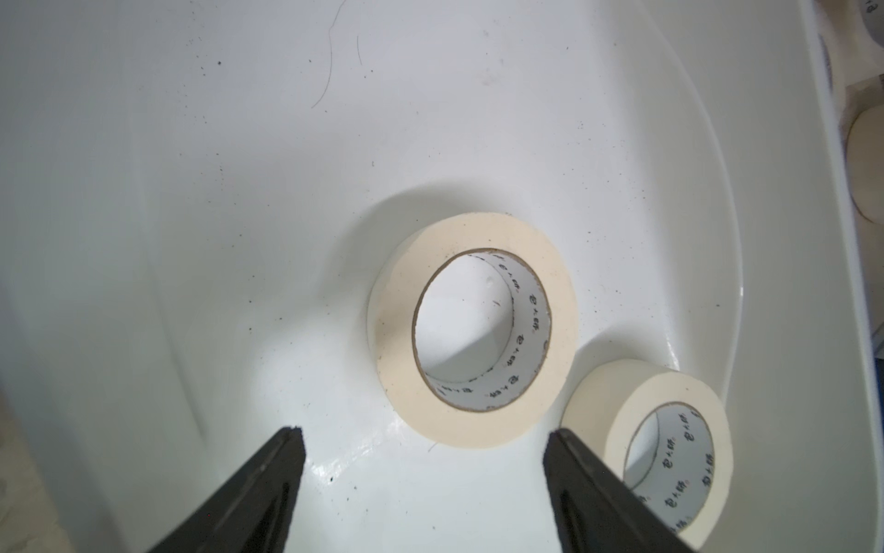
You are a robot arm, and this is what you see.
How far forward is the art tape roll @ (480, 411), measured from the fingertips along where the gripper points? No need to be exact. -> 2 inches
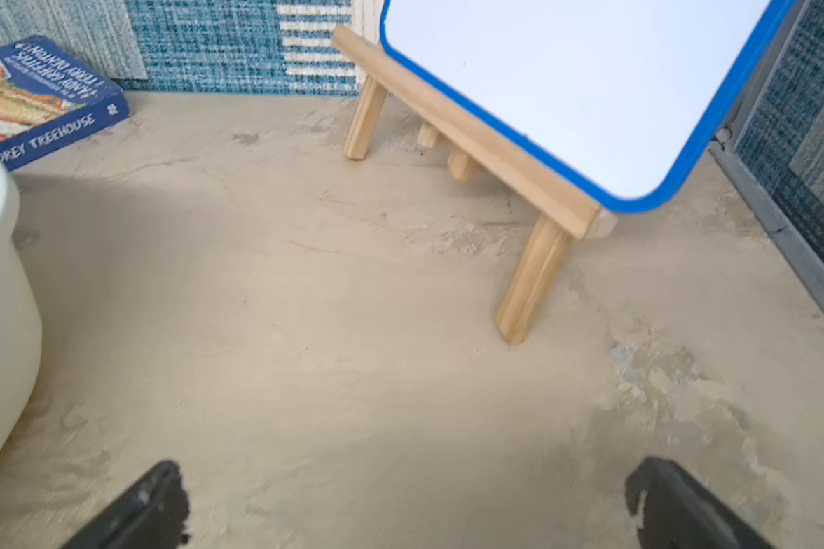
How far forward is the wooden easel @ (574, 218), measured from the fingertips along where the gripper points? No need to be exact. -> 4 inches
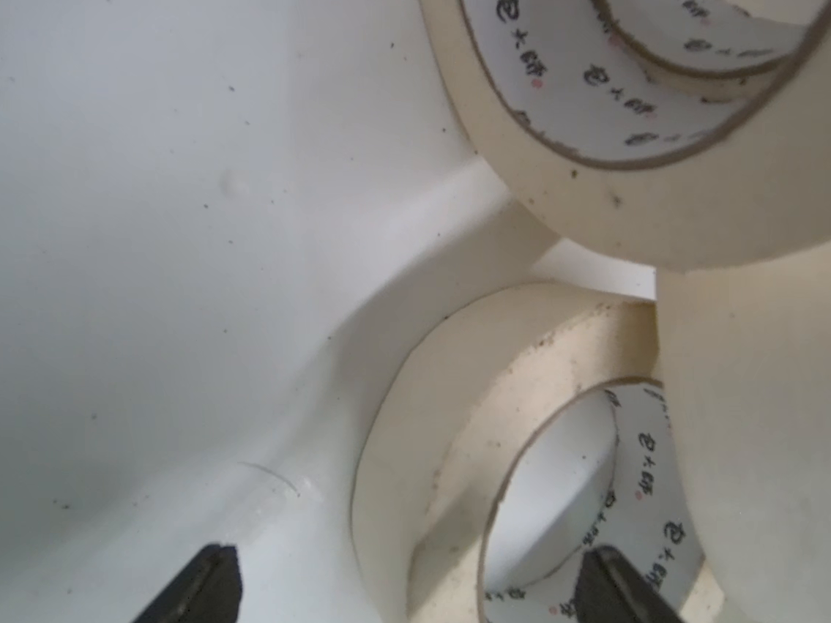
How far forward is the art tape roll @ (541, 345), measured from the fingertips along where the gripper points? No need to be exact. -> 1 inch
